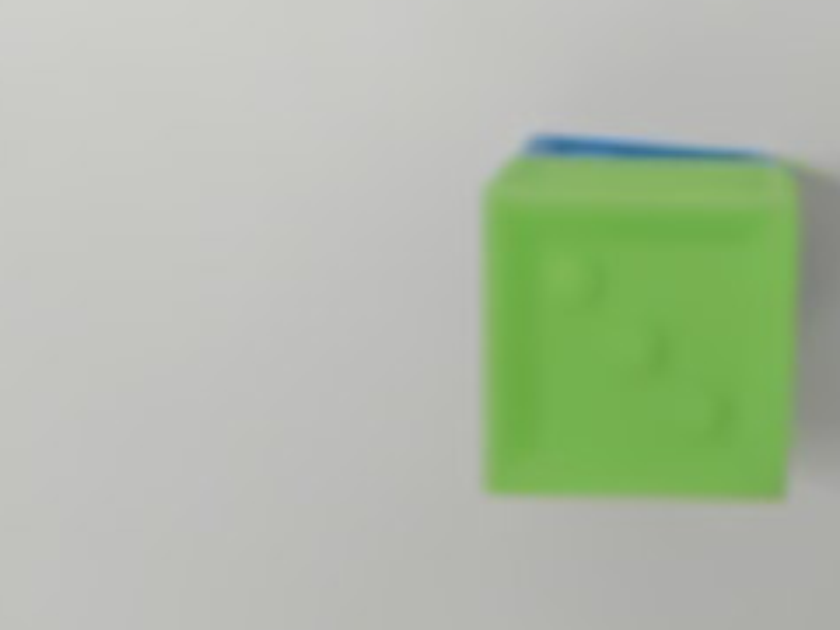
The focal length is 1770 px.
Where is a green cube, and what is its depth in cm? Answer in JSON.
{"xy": [635, 264], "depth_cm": 29.9}
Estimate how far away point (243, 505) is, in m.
0.42
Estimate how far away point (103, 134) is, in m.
0.40
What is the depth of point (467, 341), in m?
0.41
